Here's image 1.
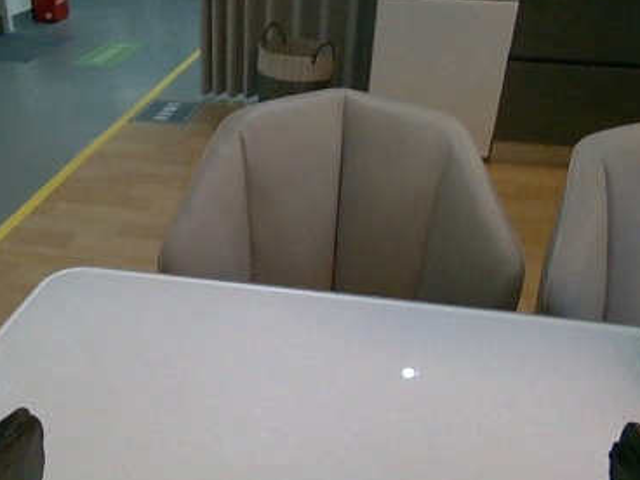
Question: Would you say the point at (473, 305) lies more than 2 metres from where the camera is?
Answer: no

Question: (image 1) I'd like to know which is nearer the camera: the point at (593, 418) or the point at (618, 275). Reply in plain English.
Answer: The point at (593, 418), it seems.

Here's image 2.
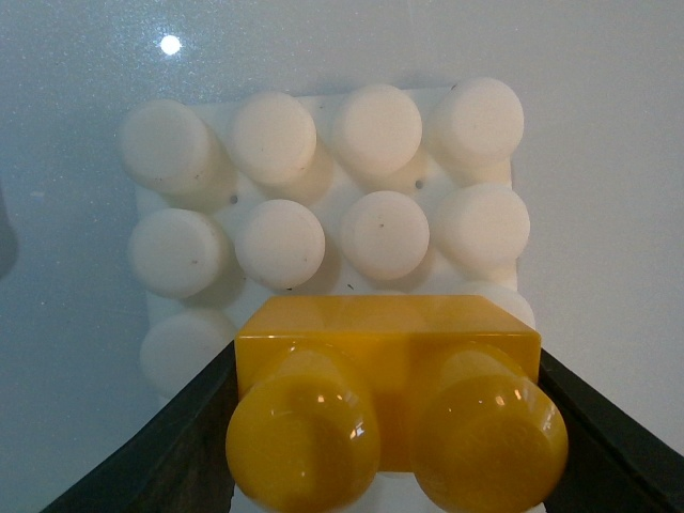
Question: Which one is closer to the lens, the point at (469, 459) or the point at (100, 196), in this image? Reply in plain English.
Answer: The point at (469, 459), it seems.

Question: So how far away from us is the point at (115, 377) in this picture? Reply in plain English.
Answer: That's 0.148 metres.

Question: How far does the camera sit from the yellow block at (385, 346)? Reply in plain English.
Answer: Close to 0.078 metres.

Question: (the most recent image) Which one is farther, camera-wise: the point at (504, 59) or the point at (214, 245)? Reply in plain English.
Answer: The point at (504, 59) is the farther one.

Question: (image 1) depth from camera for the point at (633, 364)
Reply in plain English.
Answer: It's about 0.779 metres away.

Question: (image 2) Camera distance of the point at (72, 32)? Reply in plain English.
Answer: I'd say 0.142 metres.

